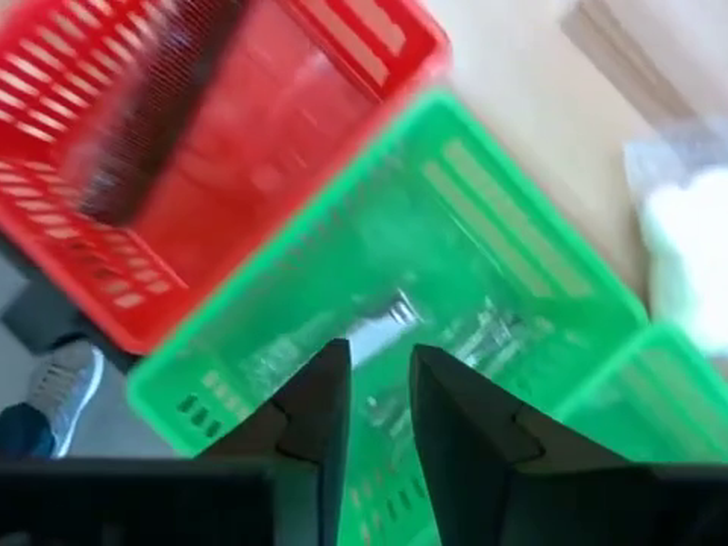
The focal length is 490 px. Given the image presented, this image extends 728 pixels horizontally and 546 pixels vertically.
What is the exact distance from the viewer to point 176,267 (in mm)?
218

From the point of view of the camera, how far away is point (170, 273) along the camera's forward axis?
217mm

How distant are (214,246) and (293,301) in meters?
0.043

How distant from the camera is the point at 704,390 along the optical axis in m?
0.183

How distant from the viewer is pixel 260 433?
0.063 metres

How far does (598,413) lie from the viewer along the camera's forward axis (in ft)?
0.773

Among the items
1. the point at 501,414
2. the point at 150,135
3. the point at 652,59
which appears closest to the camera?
the point at 501,414

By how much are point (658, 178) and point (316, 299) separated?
6.52 inches

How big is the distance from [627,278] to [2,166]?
0.267 meters

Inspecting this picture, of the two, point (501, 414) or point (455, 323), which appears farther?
point (455, 323)

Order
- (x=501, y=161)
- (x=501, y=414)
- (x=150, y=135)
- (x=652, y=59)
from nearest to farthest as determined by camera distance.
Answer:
1. (x=501, y=414)
2. (x=501, y=161)
3. (x=150, y=135)
4. (x=652, y=59)

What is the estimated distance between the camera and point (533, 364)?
7.94 inches

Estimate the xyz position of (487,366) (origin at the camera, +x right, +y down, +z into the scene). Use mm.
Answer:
(53, 41, 217)

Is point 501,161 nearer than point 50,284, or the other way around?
point 501,161

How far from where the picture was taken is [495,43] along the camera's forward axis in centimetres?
22.3

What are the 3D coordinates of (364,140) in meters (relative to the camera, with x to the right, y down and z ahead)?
(0.000, -0.045, 0.167)

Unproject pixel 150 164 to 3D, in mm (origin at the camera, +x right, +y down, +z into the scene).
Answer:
(-94, -48, 211)

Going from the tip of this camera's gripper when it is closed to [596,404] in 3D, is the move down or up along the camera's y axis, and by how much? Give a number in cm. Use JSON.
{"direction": "down", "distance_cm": 4.3}

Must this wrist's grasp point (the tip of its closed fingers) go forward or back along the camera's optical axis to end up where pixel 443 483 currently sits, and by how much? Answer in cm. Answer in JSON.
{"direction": "back", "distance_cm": 2.8}

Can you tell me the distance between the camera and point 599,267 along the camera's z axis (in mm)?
173

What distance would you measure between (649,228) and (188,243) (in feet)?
0.673

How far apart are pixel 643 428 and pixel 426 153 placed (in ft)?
0.542

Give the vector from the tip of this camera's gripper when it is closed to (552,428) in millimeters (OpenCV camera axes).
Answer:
(21, 2, -43)

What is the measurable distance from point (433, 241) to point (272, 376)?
0.095 m

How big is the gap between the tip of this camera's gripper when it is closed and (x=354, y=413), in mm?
121

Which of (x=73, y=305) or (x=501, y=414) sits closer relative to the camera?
(x=501, y=414)

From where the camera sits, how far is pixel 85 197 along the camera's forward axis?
0.202 meters
